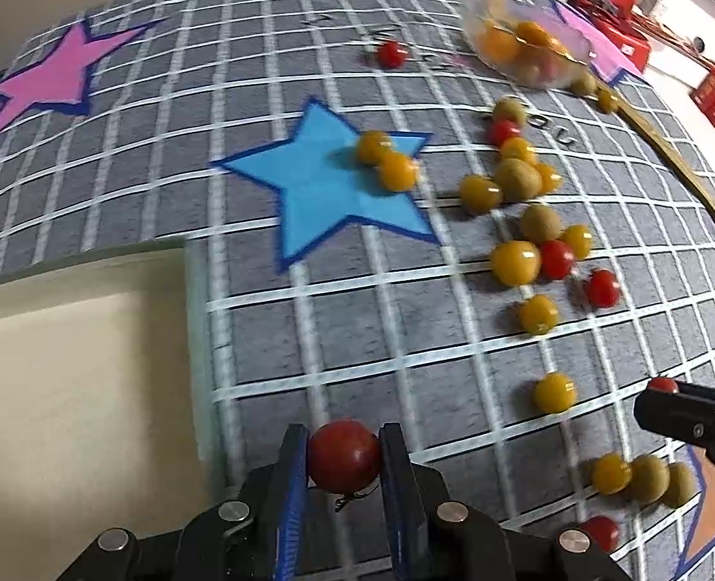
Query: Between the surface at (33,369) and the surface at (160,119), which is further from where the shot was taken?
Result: The surface at (160,119).
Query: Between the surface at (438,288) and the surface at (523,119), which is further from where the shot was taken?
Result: The surface at (523,119).
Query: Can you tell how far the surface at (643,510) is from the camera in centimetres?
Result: 15.1 centimeters.
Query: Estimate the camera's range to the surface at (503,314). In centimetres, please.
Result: 19.2 centimeters.
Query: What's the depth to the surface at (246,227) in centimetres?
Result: 20.0 centimeters.
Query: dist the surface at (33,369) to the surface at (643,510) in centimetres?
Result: 33.4 centimeters.
